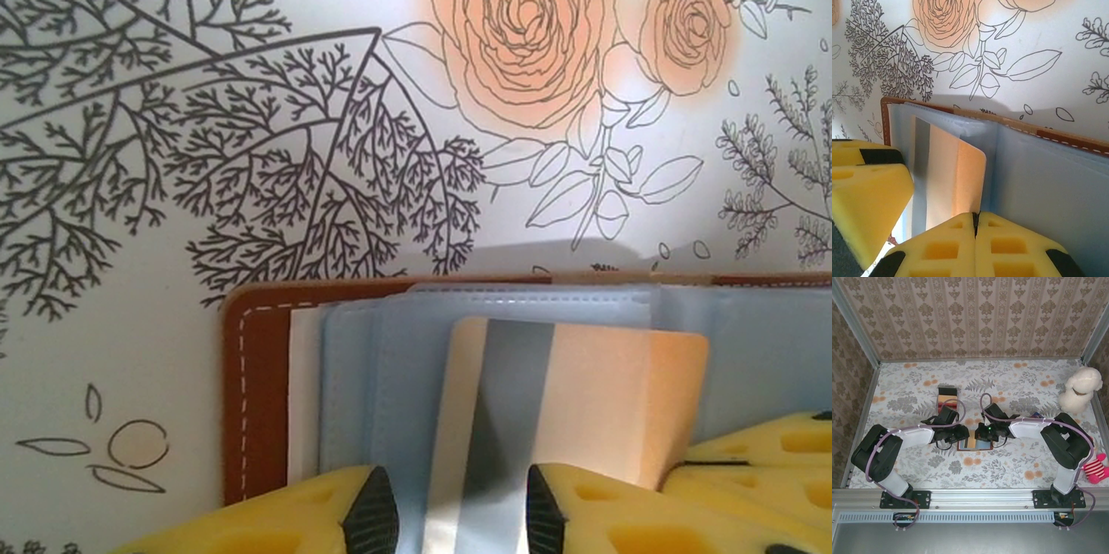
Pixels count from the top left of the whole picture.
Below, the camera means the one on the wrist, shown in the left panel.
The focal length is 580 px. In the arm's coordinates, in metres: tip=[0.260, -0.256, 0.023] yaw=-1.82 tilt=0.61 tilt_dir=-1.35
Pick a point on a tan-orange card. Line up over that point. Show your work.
Tan-orange card: at (602, 396)
Going straight down, the gripper lands at: (452, 487)
Offset right in the image ~ 0.029 m
Offset up in the image ~ 0.011 m
Image right, in the arm's axes = (cos(yaw), sin(yaw)) = (cos(-1.82), sin(-1.82)) = (-0.247, -0.969)
Image up, in the arm's axes = (-sin(yaw), cos(yaw)) = (0.969, -0.247)
Move = offset right * image right + offset up * image up = 0.029 * (-0.247, -0.969) + 0.011 * (0.969, -0.247) = (0.003, -0.031) m
New position = tip + move = (0.260, -0.256) + (0.003, -0.031) = (0.263, -0.287) m
Distance to move = sqrt(0.003**2 + (-0.031)**2) = 0.031 m
Already lined up (within 0.02 m)? 0.031 >= 0.02, so no
